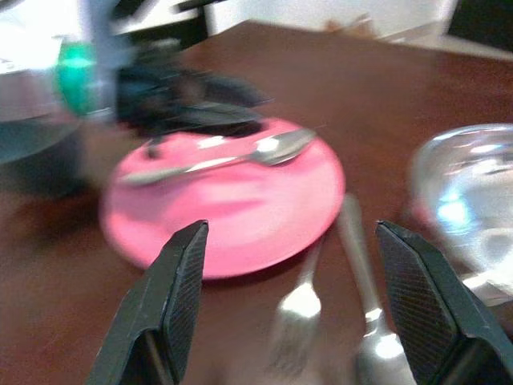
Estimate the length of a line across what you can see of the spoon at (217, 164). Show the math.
True size ≈ 17.7 cm
Endpoints: (133, 185), (311, 141)
Apparent size = √((311 − 133)² + (185 − 141)²) = 183 px
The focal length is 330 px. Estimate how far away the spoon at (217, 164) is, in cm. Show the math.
Depth = focal length × true size / apparent size = 330 × 17.7 / 183 = 31.9 cm
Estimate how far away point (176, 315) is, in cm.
7.2
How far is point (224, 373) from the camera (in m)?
0.18
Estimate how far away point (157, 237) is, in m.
0.25
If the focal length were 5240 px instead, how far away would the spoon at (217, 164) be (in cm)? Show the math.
Depth = focal length × true size / apparent size = 5240 × 17.7 / 183 = 506.8 cm
